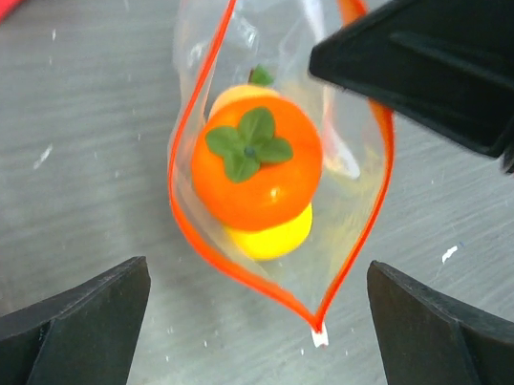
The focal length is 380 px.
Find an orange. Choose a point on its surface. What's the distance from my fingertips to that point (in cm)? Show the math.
Where the fingertips would meet: at (257, 267), depth ≈ 14.9 cm
Orange: at (261, 203), depth ≈ 21.4 cm
Forward = object depth − fingertip depth = 21.4 − 14.9 = 6.5 cm
Right of the fingertips ≈ 0.1 cm
Down from the fingertips ≈ -2.9 cm
Straight-line distance = √(forward² + right² + down²) = √(6.5² + 0.1² + (-2.9)²) = 7.1 cm
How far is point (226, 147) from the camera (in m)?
0.215
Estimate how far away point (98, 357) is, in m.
0.104
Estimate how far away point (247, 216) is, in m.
0.217
